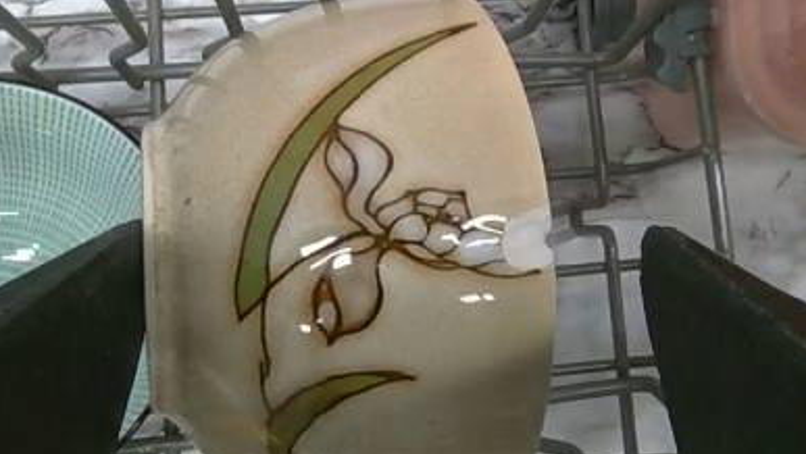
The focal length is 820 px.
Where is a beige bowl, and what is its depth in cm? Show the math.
Location: (350, 261)
Opposite edges: (146, 263), (548, 252)
Span in pixels = √((548 − 146)² + (263 − 252)²) = 402 px
True span ≈ 6.7 cm
Depth = focal length × true span / span in pixels = 820 × 6.7 / 402 = 13.7 cm
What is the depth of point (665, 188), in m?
0.293
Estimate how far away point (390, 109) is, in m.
0.137
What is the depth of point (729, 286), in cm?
11.0
